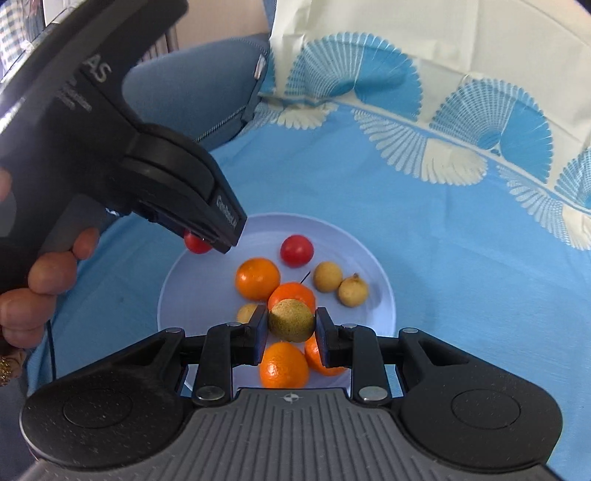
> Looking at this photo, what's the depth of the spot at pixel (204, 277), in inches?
9.6 in.
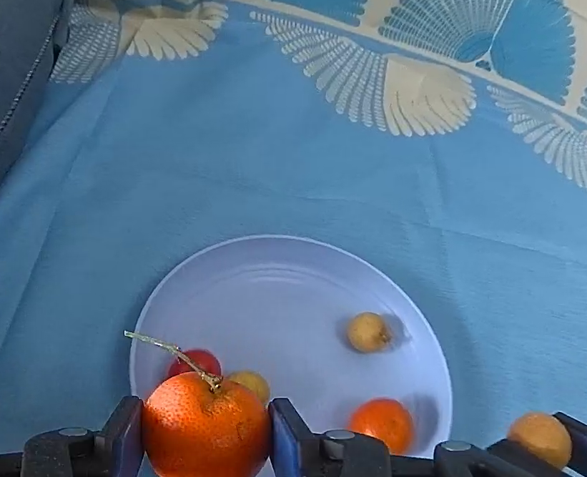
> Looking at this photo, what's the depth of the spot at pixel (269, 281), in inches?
13.5 in.
